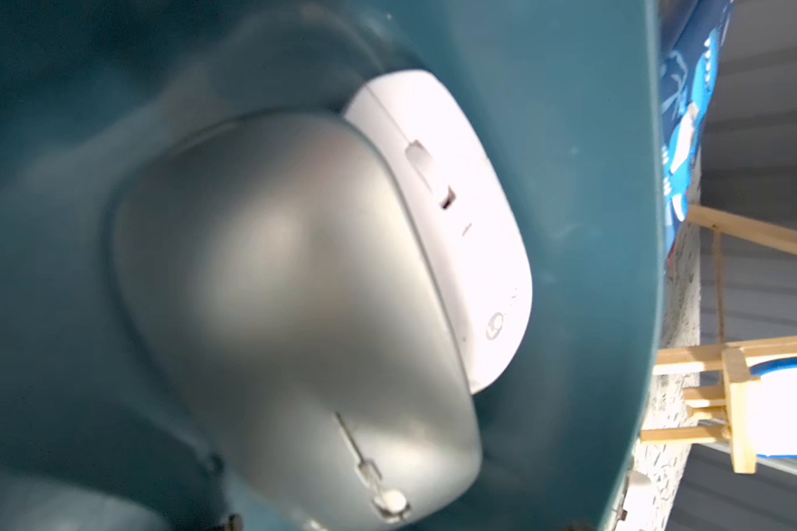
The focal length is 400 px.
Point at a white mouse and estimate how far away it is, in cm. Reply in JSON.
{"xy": [408, 115], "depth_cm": 9.9}
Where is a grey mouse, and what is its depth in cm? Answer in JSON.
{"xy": [271, 230], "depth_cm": 6.8}
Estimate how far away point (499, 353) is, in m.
0.13
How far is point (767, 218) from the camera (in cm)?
45.7
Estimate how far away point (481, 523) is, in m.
0.13
